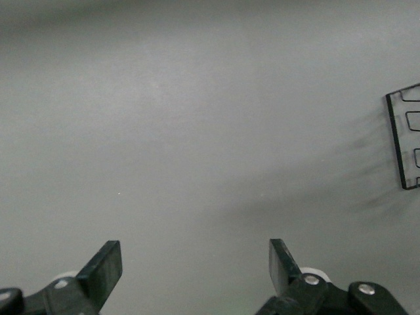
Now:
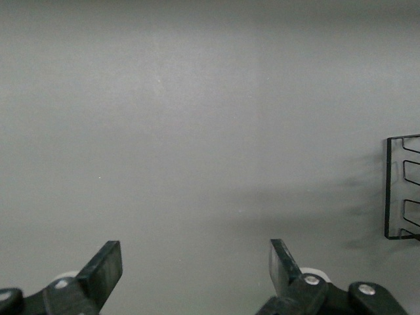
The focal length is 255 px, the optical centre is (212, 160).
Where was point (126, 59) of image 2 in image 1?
[120, 72]
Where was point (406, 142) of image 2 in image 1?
[404, 94]
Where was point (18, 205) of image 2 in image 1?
[45, 238]
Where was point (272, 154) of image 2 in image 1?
[280, 134]
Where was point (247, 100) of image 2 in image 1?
[246, 87]
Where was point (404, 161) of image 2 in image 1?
[406, 113]
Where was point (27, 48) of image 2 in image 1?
[21, 83]
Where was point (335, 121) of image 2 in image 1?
[333, 89]
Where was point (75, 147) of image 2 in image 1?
[89, 169]
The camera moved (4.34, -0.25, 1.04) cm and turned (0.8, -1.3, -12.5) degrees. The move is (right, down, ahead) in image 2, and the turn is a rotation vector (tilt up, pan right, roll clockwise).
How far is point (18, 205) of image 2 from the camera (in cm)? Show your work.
In image 1: (45, 238)
Lens distortion: small
Without the rotation = (45, 238) rotated by (-0.8, 1.3, 12.5) degrees = (40, 204)
Shift in x = 40 - 18 = 22 px
Pixels from centre = 40 - 212 = -172 px
Depth = (focal length × move right - pixels from centre × move ahead) / shift = (255 × 4.34 - (-172) × 1.04) / 22 = (1106.7 - (-178.88)) / 22 = 1285.58 / 22 = 58.4 cm
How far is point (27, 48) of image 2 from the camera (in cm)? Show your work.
In image 1: (21, 83)
Lens distortion: small
Without the rotation = (21, 83) rotated by (-0.8, 1.3, 12.5) degrees = (51, 50)
Shift in x = 51 - 27 = 24 px
Pixels from centre = 51 - 212 = -161 px
Depth = (focal length × move right - pixels from centre × move ahead) / shift = (255 × 4.34 - (-161) × 1.04) / 24 = (1106.7 - (-167.44)) / 24 = 1274.14 / 24 = 53.1 cm
